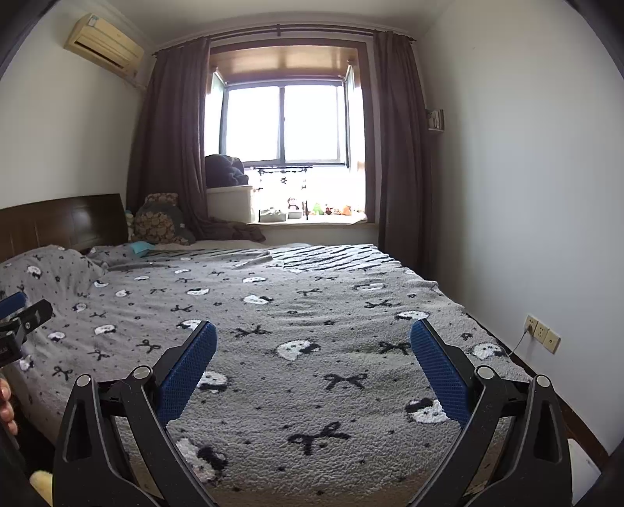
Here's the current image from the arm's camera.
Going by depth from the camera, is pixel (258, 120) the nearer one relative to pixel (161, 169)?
No
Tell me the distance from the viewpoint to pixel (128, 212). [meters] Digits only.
1.57
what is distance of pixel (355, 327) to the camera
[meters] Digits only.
0.58
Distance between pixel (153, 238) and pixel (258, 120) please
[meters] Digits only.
1.68
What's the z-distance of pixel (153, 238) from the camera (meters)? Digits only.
1.61
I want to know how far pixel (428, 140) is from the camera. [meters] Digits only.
1.61
